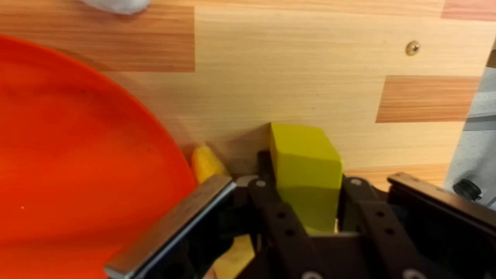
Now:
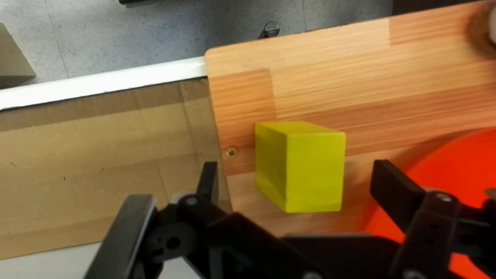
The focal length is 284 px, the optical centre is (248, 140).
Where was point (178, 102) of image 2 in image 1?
out of view
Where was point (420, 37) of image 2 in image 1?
out of view
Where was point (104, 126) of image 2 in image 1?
out of view
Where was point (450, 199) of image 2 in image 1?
on the gripper
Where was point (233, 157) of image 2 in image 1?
moved
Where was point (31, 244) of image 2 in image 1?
out of view
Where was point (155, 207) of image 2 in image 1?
on the gripper
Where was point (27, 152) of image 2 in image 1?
out of view
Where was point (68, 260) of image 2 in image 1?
out of view
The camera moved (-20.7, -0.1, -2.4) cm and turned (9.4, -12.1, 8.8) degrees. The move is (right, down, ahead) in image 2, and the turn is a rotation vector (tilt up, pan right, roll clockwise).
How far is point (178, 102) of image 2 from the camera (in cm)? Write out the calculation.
In image 1: out of view, so can't triangulate
Depth ≈ 25.3 cm
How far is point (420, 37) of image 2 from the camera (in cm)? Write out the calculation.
In image 1: out of view, so can't triangulate
Depth ≈ 16.2 cm
